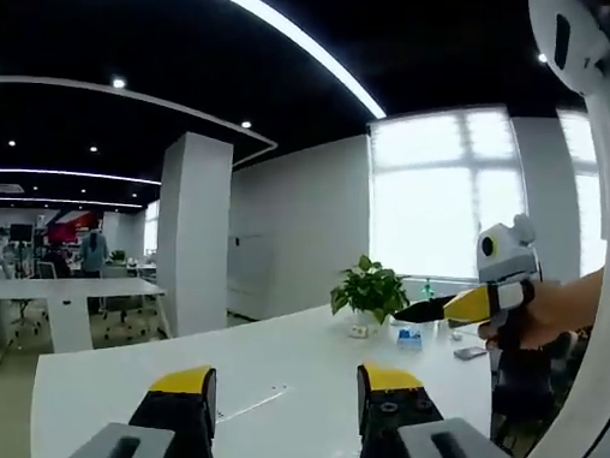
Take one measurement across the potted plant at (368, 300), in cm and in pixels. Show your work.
Real span ≈ 26.5 cm
Endpoints: (359, 318), (386, 268)
Span in the image = √((386 − 359)² + (318 − 268)²) = 57 px
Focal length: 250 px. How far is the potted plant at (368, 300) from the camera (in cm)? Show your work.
Distance from the camera = focal length × real span ÷ span in the image = 250 × 26.5 ÷ 57 = 116.2 cm
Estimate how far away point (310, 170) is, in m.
3.181
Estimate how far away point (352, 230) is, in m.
2.769
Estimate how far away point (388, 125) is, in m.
2.481
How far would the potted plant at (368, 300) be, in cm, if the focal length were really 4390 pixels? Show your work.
Distance from the camera = focal length × real span ÷ span in the image = 4390 × 26.5 ÷ 57 = 2041.0 cm
